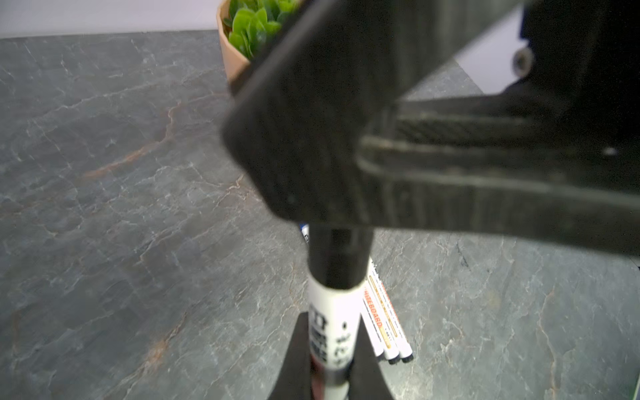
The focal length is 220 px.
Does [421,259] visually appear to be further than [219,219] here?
Yes

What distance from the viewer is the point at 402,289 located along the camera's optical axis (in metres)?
0.26

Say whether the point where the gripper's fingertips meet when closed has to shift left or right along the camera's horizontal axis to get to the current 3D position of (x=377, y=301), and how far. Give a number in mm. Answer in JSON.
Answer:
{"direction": "right", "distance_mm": 56}

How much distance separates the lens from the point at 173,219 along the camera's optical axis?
0.22m

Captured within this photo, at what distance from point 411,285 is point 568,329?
9.57 inches

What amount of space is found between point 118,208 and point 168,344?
0.13 metres

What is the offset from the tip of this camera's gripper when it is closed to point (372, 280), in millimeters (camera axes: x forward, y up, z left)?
(146, -32, -52)

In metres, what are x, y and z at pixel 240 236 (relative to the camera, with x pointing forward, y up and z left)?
(0.233, -0.038, 0.086)

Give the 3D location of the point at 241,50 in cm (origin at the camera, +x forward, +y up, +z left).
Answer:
(18.1, 11.0, 6.7)

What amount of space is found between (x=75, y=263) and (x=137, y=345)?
0.08 m

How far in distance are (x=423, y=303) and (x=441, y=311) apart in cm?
2.3

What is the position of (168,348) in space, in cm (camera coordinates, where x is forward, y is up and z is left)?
(18.1, -11.4, 12.6)

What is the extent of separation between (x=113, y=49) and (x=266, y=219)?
282 millimetres

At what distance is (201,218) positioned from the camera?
0.23 m

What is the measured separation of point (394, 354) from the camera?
0.708ft

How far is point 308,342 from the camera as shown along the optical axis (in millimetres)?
65

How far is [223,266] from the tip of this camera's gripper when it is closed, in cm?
15.7

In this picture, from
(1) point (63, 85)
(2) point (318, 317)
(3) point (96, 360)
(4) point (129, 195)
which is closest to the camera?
(2) point (318, 317)

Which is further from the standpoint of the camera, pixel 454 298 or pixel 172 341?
pixel 454 298

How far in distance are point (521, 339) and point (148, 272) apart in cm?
41.8

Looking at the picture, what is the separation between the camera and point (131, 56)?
28.5 centimetres

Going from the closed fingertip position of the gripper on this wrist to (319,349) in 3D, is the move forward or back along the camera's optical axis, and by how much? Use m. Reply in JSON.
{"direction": "back", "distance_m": 0.033}

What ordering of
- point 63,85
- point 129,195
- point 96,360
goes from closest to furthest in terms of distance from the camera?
point 96,360
point 129,195
point 63,85

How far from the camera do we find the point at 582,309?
1.072ft

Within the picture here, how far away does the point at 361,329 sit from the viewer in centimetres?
7.1

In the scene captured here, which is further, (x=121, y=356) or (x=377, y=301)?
(x=377, y=301)

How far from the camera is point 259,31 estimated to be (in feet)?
0.60
